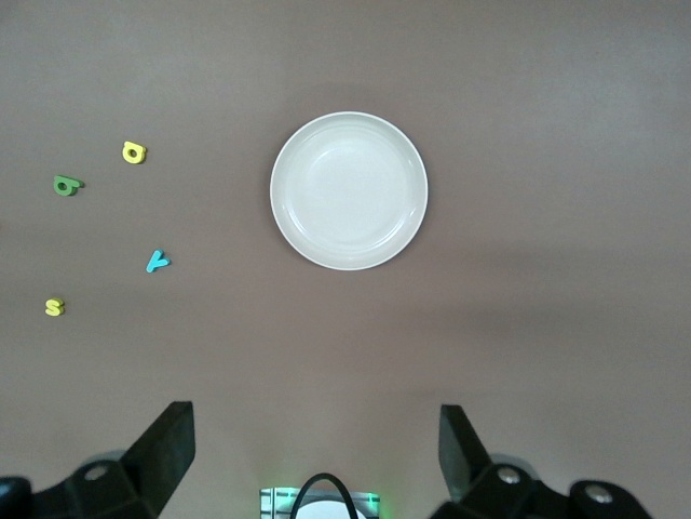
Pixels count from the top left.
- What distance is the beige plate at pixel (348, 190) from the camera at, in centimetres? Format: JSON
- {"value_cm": 54.3}
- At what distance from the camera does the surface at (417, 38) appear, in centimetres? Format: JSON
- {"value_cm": 49.8}
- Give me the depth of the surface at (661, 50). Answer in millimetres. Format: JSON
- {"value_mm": 499}
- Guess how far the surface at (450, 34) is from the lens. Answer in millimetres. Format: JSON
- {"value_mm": 496}
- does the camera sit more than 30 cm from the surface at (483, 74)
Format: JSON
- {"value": true}
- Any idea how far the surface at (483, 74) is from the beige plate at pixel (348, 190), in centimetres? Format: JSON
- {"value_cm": 21.8}
